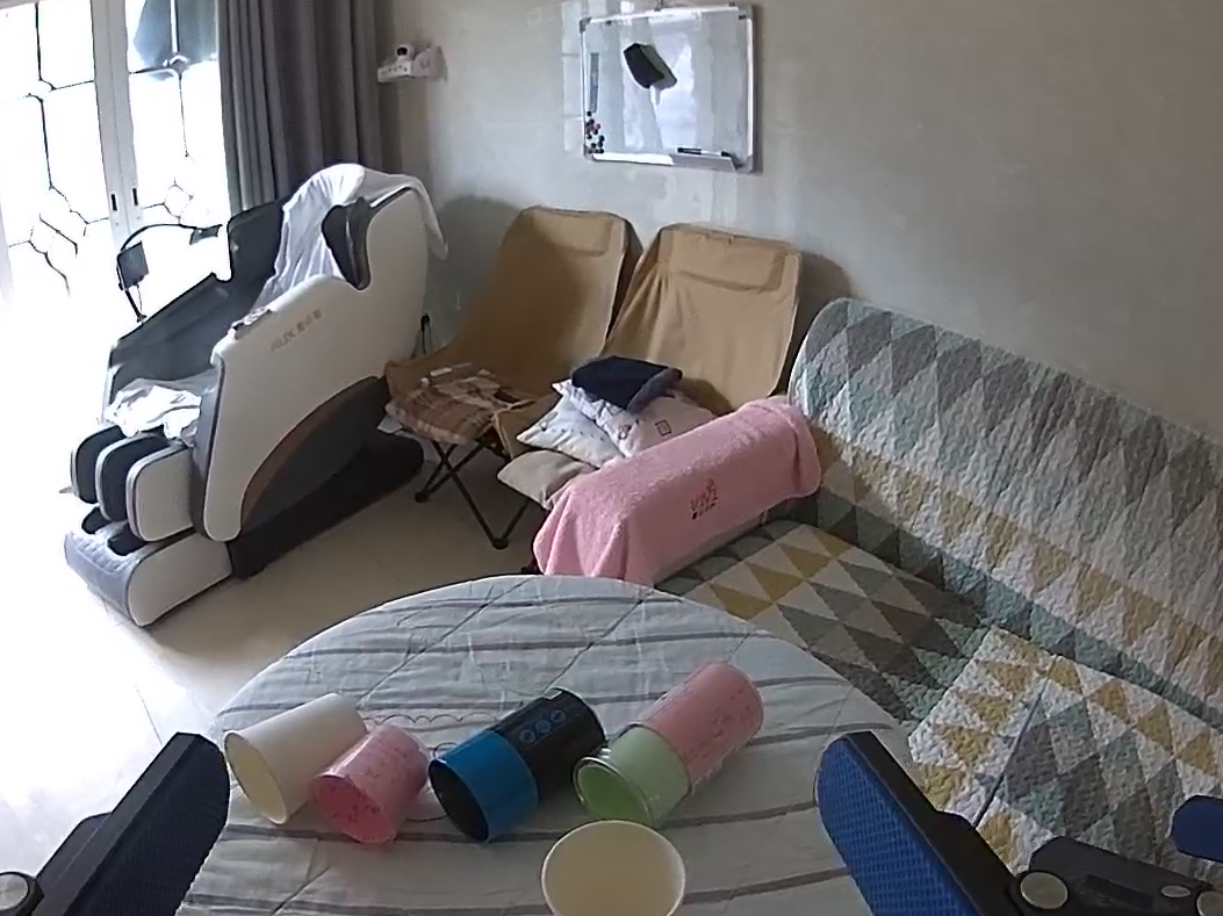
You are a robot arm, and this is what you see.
Is it the white paper cup near [608, 875] or the pink cup near [375, 781] that's closer to the camera?
white paper cup
Ignore everything else; how wide is the pink towel near [634, 519] in inches? Digits only.
8.4
